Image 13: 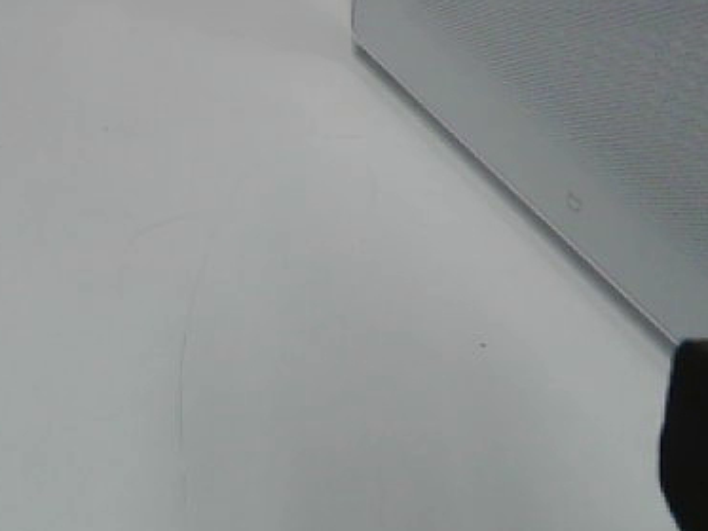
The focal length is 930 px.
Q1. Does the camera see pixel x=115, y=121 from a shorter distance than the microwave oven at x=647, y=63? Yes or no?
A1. no

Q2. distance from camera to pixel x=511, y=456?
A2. about 38.1 cm

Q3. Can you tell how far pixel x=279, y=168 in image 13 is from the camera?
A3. about 47.5 cm

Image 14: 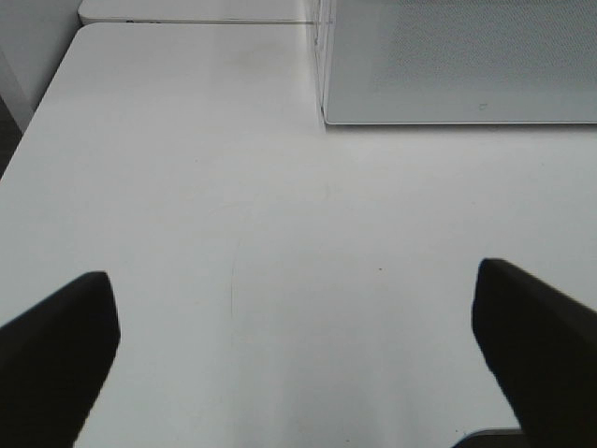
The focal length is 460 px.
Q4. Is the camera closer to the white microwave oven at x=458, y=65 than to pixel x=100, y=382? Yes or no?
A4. no

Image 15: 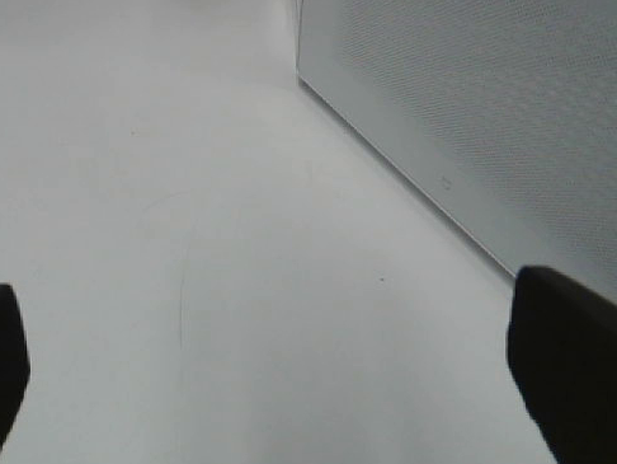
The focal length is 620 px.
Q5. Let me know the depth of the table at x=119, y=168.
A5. about 47.6 cm

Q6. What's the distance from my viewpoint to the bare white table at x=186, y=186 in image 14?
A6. about 48.5 cm

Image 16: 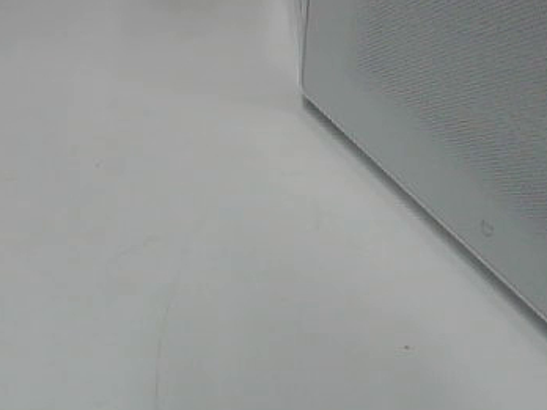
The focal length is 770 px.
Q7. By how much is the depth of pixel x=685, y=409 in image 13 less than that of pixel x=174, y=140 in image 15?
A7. 37.7 cm

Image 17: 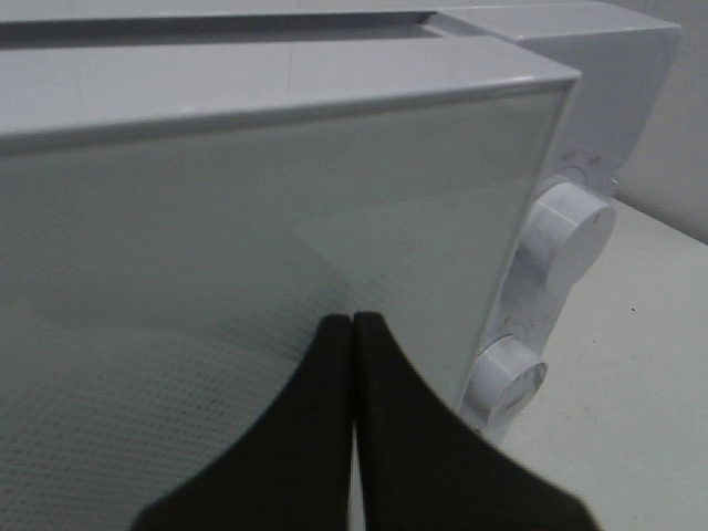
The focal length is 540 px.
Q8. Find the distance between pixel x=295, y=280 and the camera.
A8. about 11.4 cm

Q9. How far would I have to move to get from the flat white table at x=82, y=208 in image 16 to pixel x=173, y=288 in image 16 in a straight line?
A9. about 8.7 cm

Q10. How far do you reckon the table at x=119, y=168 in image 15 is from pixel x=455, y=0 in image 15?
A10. about 27.2 cm

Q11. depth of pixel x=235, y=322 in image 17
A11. about 11.1 cm

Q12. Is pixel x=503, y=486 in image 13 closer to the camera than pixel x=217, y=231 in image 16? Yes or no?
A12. yes

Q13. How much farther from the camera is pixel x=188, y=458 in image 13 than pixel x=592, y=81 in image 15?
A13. 5.9 cm

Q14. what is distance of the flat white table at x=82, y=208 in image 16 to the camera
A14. about 48.5 cm

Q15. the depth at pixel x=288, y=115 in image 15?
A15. about 52.4 cm

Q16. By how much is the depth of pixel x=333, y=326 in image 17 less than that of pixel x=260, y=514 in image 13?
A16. 24.9 cm

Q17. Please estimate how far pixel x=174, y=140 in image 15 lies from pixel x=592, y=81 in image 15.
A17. about 30.8 cm

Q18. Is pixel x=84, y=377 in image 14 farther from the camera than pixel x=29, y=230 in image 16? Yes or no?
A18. no

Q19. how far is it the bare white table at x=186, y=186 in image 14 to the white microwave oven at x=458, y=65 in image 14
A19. about 31.0 cm

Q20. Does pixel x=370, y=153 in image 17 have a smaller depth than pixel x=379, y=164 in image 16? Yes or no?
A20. yes

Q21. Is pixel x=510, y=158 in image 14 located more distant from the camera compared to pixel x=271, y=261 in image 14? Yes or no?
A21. yes

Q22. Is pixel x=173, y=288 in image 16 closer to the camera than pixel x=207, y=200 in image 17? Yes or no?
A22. no

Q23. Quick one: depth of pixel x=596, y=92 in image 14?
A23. about 51.3 cm

